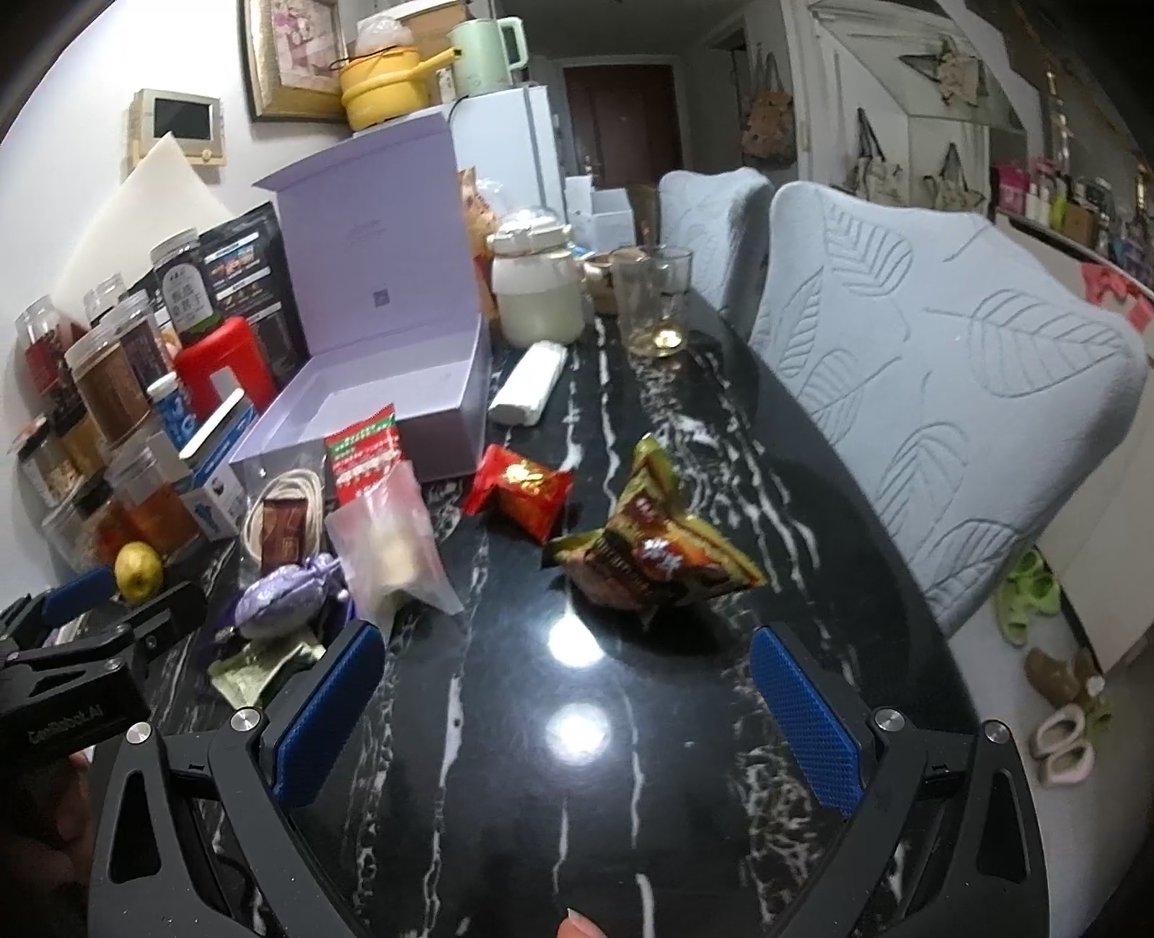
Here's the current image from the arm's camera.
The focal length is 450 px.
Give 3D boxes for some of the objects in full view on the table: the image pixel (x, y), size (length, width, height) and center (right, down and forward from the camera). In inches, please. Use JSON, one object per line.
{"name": "brown snack bag", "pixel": [650, 553], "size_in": [4.0, 1.8, 3.2], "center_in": [1.3, 1.6, 8.0]}

